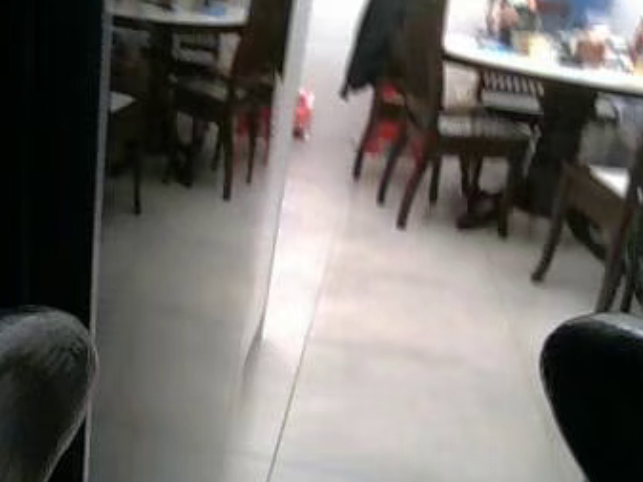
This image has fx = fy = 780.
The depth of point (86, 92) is 16.8 centimeters.
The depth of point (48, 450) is 9.0 centimeters.
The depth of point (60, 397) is 9.3 centimeters.
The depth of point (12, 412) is 7.6 centimeters.
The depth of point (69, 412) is 9.8 centimeters.
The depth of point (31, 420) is 8.2 centimeters.
